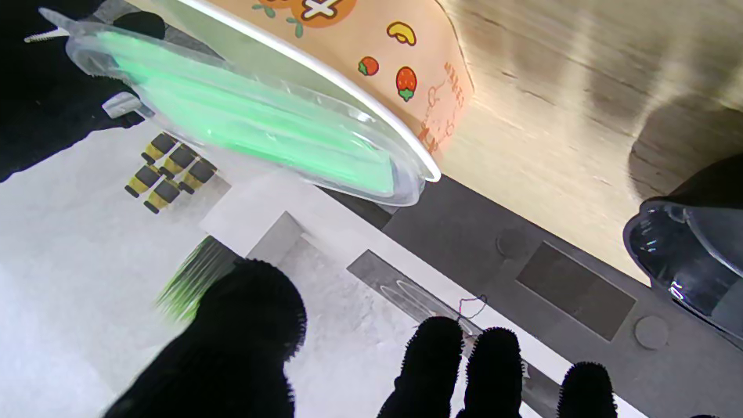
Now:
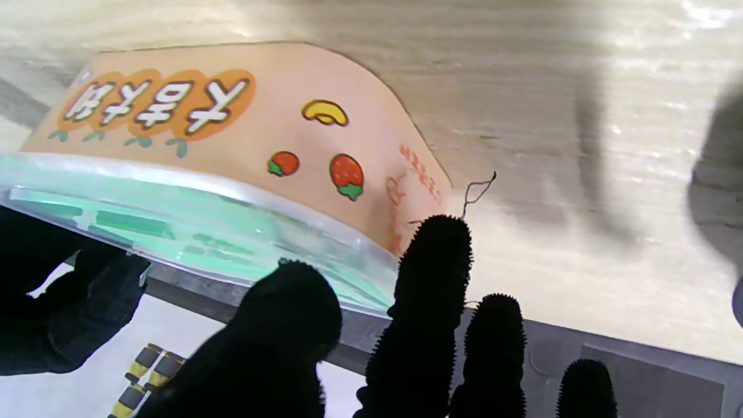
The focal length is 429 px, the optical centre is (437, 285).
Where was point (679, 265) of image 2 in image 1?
[619, 202]
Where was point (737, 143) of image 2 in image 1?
[661, 138]
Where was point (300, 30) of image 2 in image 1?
out of view
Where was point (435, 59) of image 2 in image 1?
[489, 15]
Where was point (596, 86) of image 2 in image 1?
[586, 73]
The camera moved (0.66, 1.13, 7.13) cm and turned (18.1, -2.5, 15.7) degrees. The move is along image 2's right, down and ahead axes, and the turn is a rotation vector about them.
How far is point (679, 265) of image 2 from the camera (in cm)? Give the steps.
In image 1: (619, 202)
Lens distortion: small
Corrected for the turn = (619, 202) rotated by (-18.1, 2.5, -15.7) degrees = (625, 289)
Parallax in x = 625 - 679 = -54 px
Pixels from centre = 625 - 437 = 188 px
Depth = (focal length * move right - pixels from centre * move ahead) / parallax = (429 * 0.66 - 188 * 7.13) / (-54) = (283.14 - 1340.44) / (-54) = -1057.3 / (-54) = 19.6 cm
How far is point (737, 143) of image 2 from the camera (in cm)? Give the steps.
In image 1: (661, 138)
Lens distortion: small
Corrected for the turn = (661, 138) rotated by (-18.1, 2.5, -15.7) degrees = (639, 222)
Parallax in x = 639 - 737 = -98 px
Pixels from centre = 639 - 437 = 202 px
Depth = (focal length * move right - pixels from centre * move ahead) / parallax = (429 * 0.66 - 202 * 7.13) / (-98) = (283.14 - 1440.26) / (-98) = -1157.12 / (-98) = 11.8 cm
